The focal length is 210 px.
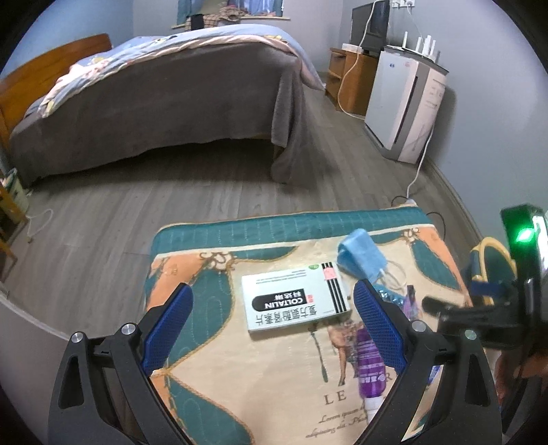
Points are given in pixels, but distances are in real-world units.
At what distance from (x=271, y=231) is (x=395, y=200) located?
68.0 centimetres

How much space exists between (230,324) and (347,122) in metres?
1.422

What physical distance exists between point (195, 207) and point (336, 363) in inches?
24.06

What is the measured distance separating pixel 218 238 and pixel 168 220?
418 millimetres

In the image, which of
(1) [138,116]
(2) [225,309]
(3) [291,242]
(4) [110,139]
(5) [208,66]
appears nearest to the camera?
(2) [225,309]

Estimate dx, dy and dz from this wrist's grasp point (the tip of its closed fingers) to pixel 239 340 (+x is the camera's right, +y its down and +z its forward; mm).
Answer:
(-42, 102, 91)

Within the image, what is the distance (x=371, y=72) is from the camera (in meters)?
1.095

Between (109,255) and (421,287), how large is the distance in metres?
0.806

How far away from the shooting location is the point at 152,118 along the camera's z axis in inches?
23.78

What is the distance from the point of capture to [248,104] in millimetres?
590

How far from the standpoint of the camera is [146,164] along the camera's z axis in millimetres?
814

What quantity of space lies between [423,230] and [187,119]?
2.488 feet

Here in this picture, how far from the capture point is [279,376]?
0.644ft

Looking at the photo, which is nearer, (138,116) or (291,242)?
(291,242)

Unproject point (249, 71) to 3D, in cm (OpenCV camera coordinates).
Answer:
(-7.8, -47.0, 51.5)

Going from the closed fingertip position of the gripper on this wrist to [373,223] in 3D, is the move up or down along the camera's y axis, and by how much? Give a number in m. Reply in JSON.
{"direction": "up", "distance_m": 0.039}

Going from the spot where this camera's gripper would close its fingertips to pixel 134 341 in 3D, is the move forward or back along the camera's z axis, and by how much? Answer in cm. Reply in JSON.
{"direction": "back", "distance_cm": 7.3}

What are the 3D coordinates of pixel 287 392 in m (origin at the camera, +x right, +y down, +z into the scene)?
(0.015, 0.188, 0.184)

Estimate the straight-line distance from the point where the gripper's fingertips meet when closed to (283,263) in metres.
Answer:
0.160

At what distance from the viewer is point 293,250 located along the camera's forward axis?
11.84 inches

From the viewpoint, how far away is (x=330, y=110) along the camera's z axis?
1.386 m

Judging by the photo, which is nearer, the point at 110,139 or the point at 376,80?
the point at 110,139

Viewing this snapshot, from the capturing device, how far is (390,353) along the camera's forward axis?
6.4 cm

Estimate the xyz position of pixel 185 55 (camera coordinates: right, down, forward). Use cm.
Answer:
(-28.9, -55.2, 46.7)

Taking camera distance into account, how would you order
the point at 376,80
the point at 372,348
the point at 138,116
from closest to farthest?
1. the point at 372,348
2. the point at 138,116
3. the point at 376,80

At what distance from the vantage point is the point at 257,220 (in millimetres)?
324

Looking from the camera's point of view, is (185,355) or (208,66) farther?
(208,66)
